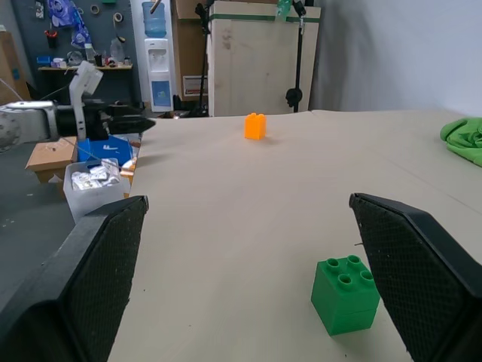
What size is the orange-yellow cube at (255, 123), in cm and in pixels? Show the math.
Physical size: about 4.7 cm
Endpoints: (255, 113), (255, 139)
Size in pixels = 139 - 113 = 26 px
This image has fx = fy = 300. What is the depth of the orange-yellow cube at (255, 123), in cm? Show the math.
Distance from the camera = focal length * physical size / size in pixels = 300 * 4.7 / 26 = 54.2 cm
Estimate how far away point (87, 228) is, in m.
0.072
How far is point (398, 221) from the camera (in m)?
0.076
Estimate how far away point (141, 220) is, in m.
0.094
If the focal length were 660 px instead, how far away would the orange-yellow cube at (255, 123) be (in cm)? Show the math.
Distance from the camera = focal length * physical size / size in pixels = 660 * 4.7 / 26 = 119.3 cm
